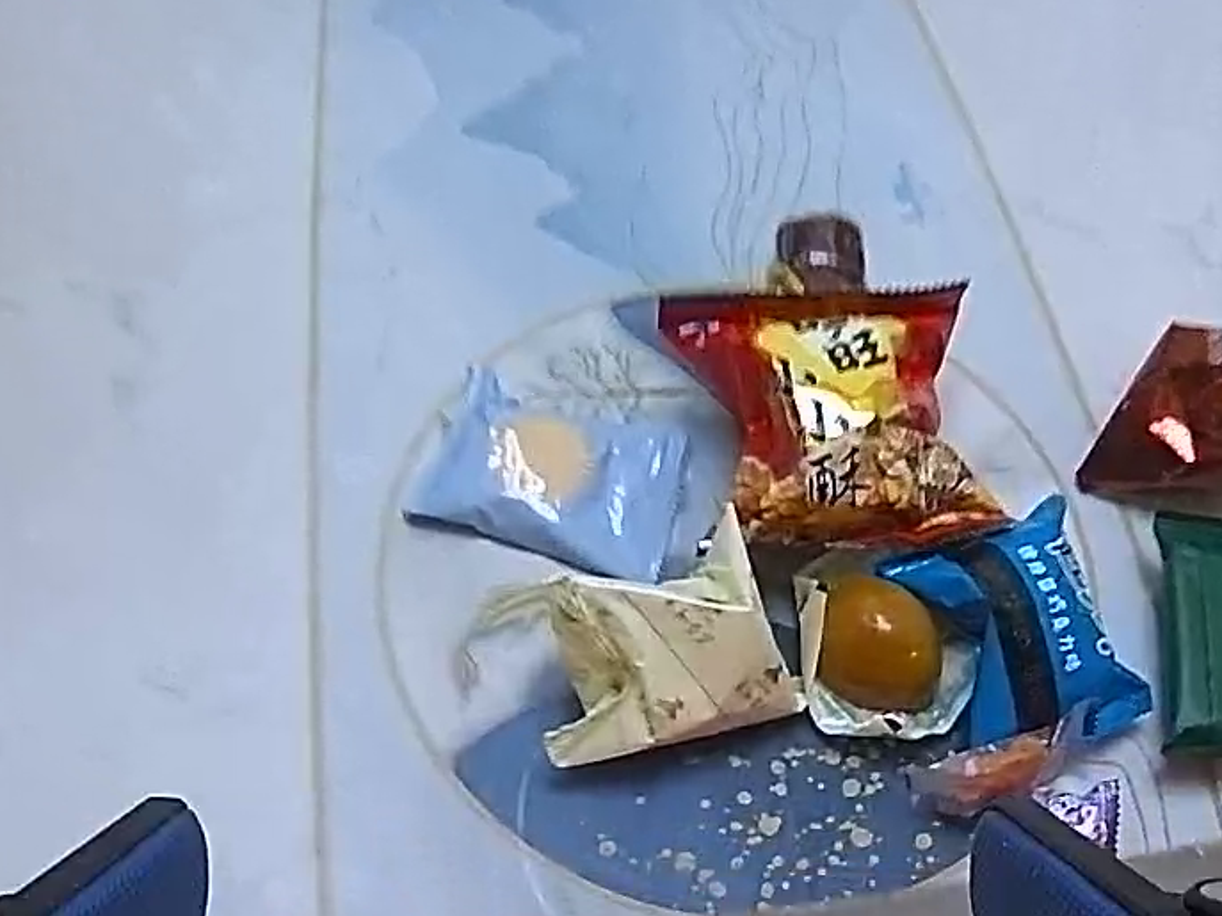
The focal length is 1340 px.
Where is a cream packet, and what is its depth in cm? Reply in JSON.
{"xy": [667, 655], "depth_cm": 38.5}
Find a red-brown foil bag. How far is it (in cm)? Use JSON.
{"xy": [1217, 417], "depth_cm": 42.9}
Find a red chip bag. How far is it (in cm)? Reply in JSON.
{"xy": [836, 417], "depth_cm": 41.0}
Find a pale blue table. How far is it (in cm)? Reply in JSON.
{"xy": [109, 310], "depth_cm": 50.4}
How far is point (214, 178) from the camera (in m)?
0.54
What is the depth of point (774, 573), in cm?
45.2
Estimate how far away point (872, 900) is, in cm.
28.0
